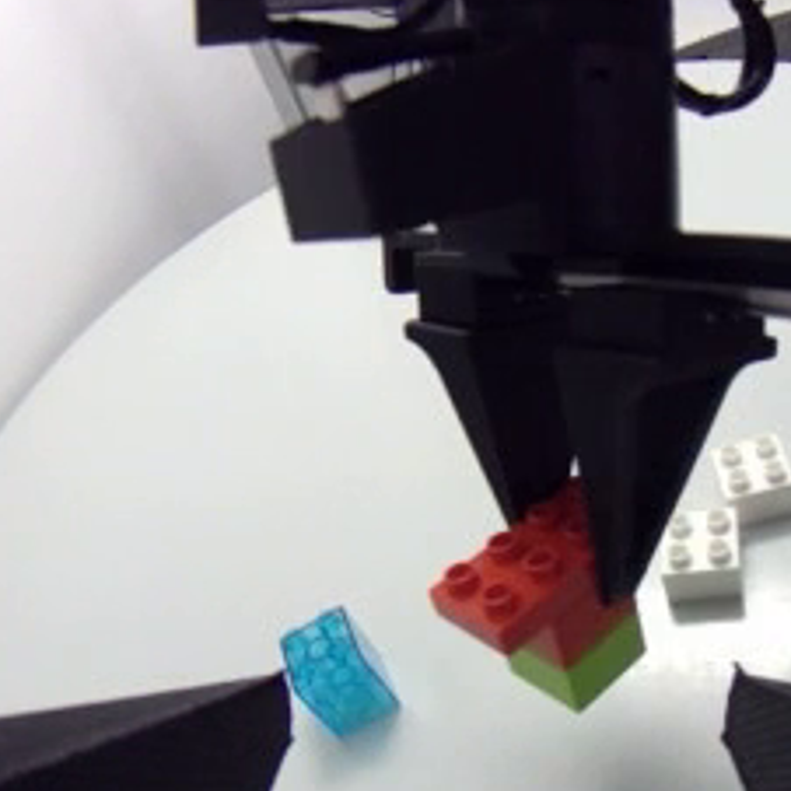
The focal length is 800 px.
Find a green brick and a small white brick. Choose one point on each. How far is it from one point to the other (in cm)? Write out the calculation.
Green brick: pixel (575, 684), depth ≈ 22.5 cm
Small white brick: pixel (754, 470), depth ≈ 32.7 cm
Difference across the image ≈ 10.7 cm
Depth difference = 32.7 - 22.5 = 10.2 cm
Total distance = sqrt(difference across the image^2 + depth difference^2) = sqrt(10.7^2 + 10.2^2) = 14.8 cm
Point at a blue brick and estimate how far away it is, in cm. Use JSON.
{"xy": [334, 663], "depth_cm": 30.2}
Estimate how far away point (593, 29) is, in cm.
15.8
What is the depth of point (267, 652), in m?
0.369
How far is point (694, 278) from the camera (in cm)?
16.9
